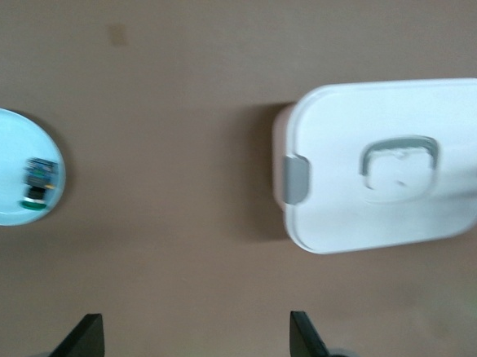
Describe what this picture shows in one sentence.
Seen from above, a white lidded container with a grey handle sits on a brownish surface across from a light blue round dish holding a small dark and green item, with two dark gripper fingers at the bottom edge.
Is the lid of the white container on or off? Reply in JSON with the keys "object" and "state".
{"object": "white container", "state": "lid on"}
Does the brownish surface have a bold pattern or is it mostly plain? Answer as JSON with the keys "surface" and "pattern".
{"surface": "brownish surface", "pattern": "mostly plain"}
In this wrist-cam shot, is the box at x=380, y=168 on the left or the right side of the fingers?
right
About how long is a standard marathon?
About 42 kilometres (26 miles)
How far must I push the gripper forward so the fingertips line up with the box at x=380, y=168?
about 11.6 in
